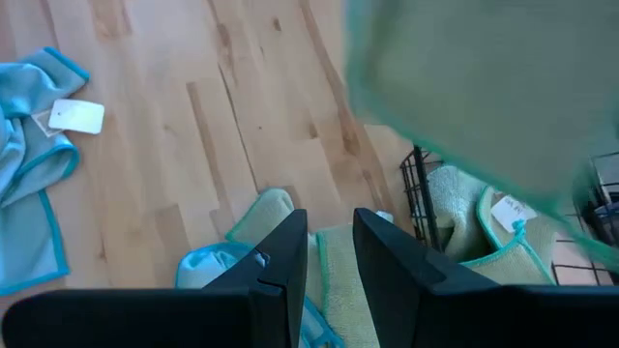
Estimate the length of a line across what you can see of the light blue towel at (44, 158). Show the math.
Real size ≈ 25.8 cm
Edge pixels: (44, 48), (44, 280)
Apparent size = 280 - 48 = 232 px
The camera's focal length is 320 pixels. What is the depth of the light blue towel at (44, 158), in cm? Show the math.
Distance = focal length * real size / apparent size = 320 * 25.8 / 232 = 35.6 cm
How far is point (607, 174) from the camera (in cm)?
36.5
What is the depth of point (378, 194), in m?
0.363
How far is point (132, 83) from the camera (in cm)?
37.0
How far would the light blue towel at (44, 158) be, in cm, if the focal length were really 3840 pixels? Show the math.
Distance = focal length * real size / apparent size = 3840 * 25.8 / 232 = 427.0 cm
